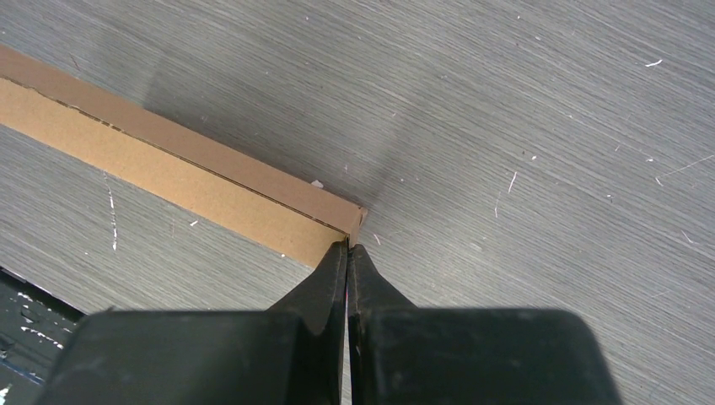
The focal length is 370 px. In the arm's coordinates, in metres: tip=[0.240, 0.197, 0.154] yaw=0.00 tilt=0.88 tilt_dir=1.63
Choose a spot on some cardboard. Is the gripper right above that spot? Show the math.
Cardboard: at (287, 214)
Spot straight below the gripper: (360, 230)
Offset right in the image ≈ -0.023 m
Offset up in the image ≈ 0.015 m
Image right, in the arm's axes = (cos(yaw), sin(yaw)) = (cos(0.00), sin(0.00)) = (1.000, 0.000)
Image up, in the arm's axes = (-sin(yaw), cos(yaw)) = (0.000, 1.000)
Move = offset right × image right + offset up × image up = -0.023 × (1.000, 0.000) + 0.015 × (0.000, 1.000) = (-0.023, 0.015) m
Target = tip + move = (0.240, 0.197) + (-0.023, 0.015) = (0.217, 0.212) m
Length of the move = √((-0.023)² + 0.015²) = 0.027 m
Lined up (within 0.02 m)? 0.027 ≥ 0.02, so no
